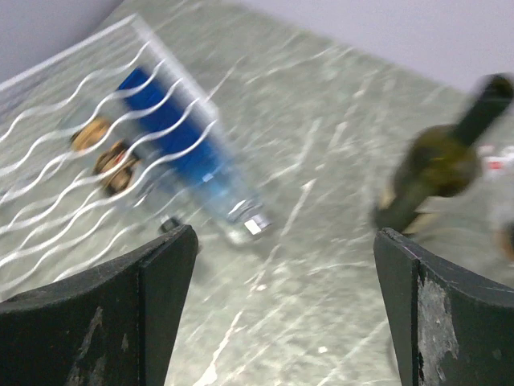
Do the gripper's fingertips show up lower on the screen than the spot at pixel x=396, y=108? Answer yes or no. Yes.
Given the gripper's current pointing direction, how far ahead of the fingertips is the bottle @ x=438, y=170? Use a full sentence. Counting only the direction the gripper points, the bottle @ x=438, y=170 is ahead of the jaw tips by 14.1 centimeters.
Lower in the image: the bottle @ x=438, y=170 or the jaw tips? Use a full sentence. The jaw tips are lower in the image.
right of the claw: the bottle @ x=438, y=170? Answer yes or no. Yes
